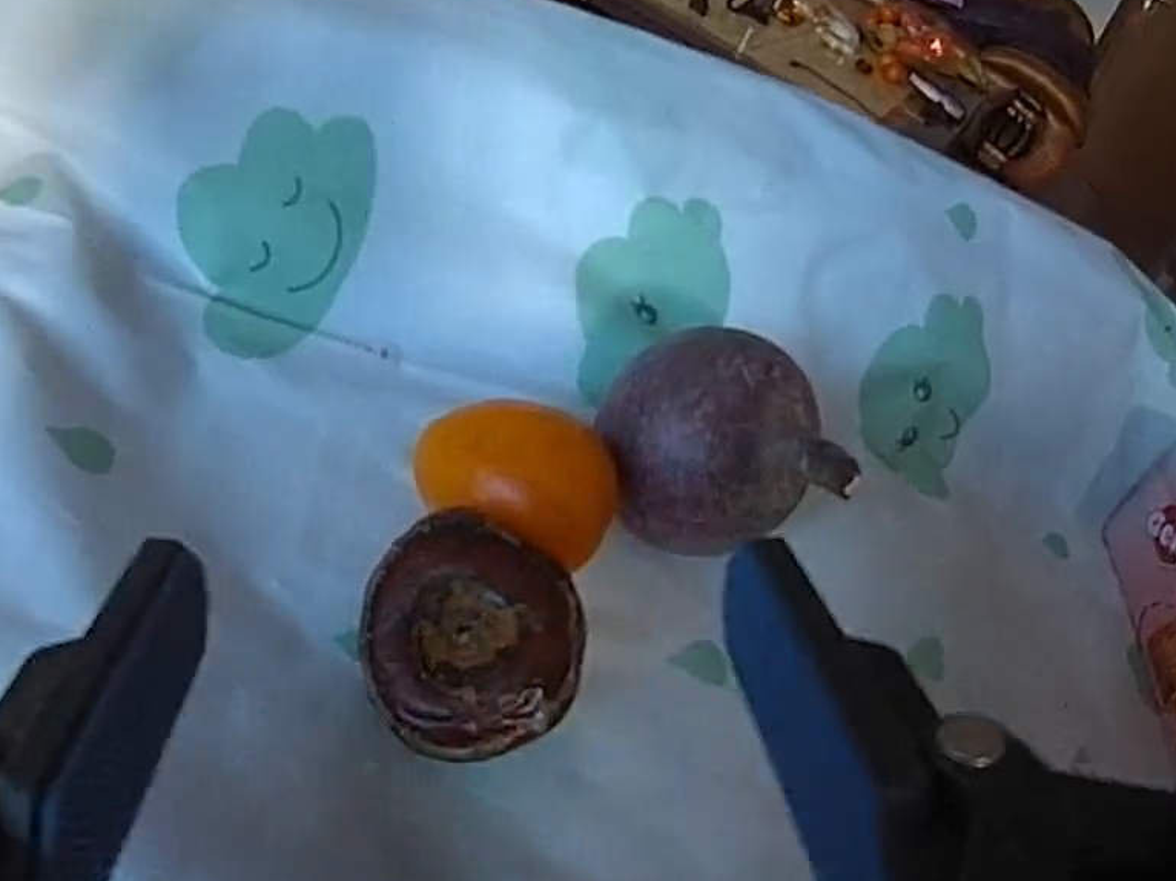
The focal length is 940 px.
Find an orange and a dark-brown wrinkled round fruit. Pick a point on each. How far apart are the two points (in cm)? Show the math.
Orange: pixel (528, 467), depth ≈ 17.1 cm
Dark-brown wrinkled round fruit: pixel (469, 619), depth ≈ 14.6 cm
Gap in the image plane ≈ 2.4 cm
Depth gap = 17.1 − 14.6 = 2.5 cm
Distance = √(gap in the image plane² + depth gap²) = √(2.4² + 2.5²) = 3.5 cm
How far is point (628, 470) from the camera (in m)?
0.185
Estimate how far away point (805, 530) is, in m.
0.215
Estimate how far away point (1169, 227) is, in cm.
357.8
